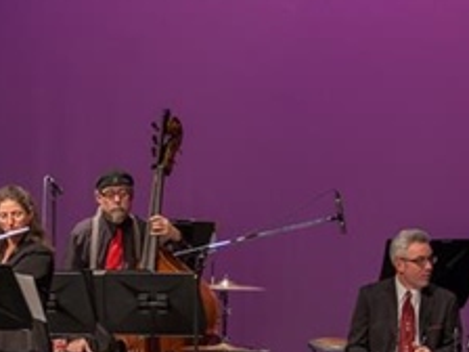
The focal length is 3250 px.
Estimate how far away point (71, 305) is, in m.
15.336
